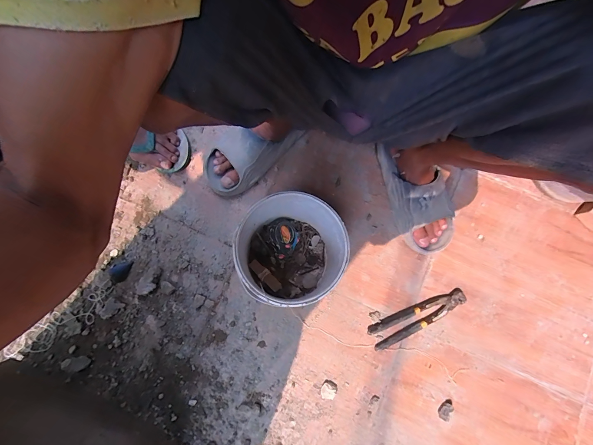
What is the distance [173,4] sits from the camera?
18.1cm

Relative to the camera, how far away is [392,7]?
0.262 m

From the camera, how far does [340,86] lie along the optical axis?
0.370 meters

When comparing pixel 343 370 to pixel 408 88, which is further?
pixel 343 370

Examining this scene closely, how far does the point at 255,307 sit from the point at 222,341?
0.097 m

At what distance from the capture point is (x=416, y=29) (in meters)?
0.264

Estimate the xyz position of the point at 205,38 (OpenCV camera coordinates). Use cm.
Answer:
(-6.6, -13.3, 20.9)

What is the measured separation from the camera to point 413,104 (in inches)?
14.03

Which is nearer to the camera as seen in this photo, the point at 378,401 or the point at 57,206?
the point at 57,206

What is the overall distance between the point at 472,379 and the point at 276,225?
527mm

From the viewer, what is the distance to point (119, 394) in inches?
22.28

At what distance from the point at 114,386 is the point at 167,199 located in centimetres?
40.0

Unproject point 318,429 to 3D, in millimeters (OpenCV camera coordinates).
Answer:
(44, 417, 569)

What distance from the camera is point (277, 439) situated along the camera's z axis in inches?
22.19

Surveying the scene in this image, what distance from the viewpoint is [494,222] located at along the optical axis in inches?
26.39

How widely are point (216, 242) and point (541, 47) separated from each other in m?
0.589

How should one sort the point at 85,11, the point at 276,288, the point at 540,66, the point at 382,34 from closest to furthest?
the point at 85,11, the point at 540,66, the point at 382,34, the point at 276,288

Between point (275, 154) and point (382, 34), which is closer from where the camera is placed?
point (382, 34)

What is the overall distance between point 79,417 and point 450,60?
79.5cm

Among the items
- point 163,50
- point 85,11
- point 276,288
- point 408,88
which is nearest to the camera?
point 85,11

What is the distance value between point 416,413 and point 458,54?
0.641m

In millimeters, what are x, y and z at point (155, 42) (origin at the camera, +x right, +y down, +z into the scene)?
(-89, -113, 181)

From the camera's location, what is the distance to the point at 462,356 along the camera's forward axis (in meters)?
0.612
